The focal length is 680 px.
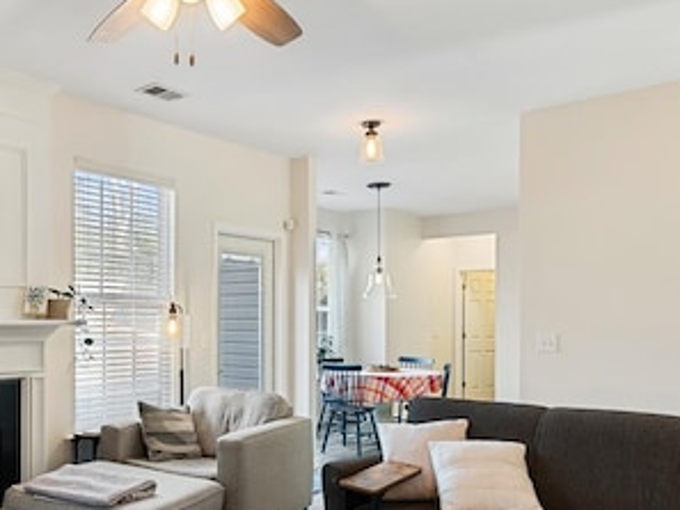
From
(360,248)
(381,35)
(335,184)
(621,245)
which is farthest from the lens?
(360,248)

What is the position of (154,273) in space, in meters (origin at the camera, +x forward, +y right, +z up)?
(4.79, -1.36, -0.13)

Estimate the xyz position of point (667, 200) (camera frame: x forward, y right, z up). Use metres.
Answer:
(4.51, 1.89, 0.29)

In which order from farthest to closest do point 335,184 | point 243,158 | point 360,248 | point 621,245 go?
1. point 360,248
2. point 335,184
3. point 243,158
4. point 621,245

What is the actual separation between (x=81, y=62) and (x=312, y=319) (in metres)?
3.00

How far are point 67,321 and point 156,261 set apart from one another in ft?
3.52

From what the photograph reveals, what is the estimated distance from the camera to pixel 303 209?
6.08m

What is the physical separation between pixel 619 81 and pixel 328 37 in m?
1.90

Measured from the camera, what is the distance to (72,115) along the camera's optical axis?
4.24 meters

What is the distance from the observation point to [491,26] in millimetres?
3578

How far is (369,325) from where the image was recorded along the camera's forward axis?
355 inches

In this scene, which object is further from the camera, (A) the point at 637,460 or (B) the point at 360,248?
(B) the point at 360,248

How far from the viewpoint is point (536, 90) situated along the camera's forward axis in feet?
15.0

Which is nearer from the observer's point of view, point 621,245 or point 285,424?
point 285,424

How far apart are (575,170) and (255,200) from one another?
2.38m

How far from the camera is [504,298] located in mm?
8438

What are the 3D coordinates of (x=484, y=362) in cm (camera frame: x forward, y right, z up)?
(1036, 204, -162)

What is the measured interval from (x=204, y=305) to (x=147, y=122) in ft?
4.63

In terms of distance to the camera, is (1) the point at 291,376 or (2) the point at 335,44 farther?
(1) the point at 291,376

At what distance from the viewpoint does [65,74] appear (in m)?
3.87

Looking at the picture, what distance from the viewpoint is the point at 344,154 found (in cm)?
608

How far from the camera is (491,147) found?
6014 mm

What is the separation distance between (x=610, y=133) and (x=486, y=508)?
9.11ft
